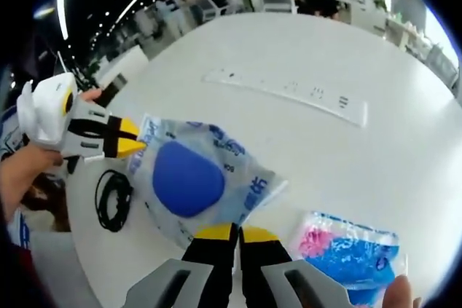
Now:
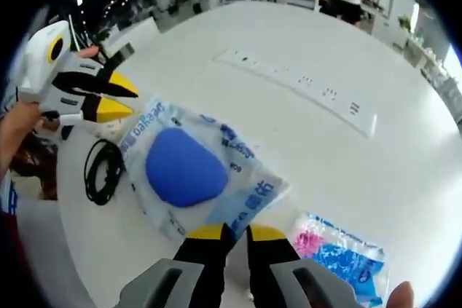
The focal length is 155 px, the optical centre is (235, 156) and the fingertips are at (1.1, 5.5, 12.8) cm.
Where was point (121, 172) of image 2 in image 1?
[131, 198]
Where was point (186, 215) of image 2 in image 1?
[193, 223]
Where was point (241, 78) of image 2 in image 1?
[230, 93]
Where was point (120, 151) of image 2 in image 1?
[127, 178]
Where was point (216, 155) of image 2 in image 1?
[210, 159]
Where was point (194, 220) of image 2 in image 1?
[201, 226]
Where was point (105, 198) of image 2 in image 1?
[118, 224]
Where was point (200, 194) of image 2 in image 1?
[202, 201]
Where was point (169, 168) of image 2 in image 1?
[174, 182]
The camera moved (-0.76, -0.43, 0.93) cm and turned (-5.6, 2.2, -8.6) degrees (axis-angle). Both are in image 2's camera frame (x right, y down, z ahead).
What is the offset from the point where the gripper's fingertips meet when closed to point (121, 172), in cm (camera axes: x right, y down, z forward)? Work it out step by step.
Match in image 1: (131, 198)
Lens distortion: too large to triangulate
Depth: about 18.5 cm
Right of the camera: about -16.8 cm
Down from the camera: about 2.4 cm
From the fingertips = (right, down, depth) - fingertips = (-16.8, 2.4, 18.5) - (1.1, 5.5, 12.8) = (-17.9, -3.1, 5.7) cm
Between the fingers? no
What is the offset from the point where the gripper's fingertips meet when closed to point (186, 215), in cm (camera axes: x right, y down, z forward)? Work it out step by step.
Match in image 1: (193, 223)
Lens distortion: too large to triangulate
Depth: about 13.7 cm
Right of the camera: about -4.7 cm
Down from the camera: about 5.8 cm
From the fingertips = (right, down, depth) - fingertips = (-4.7, 5.8, 13.7) - (1.1, 5.5, 12.8) = (-5.8, 0.3, 0.9) cm
Between the fingers? no
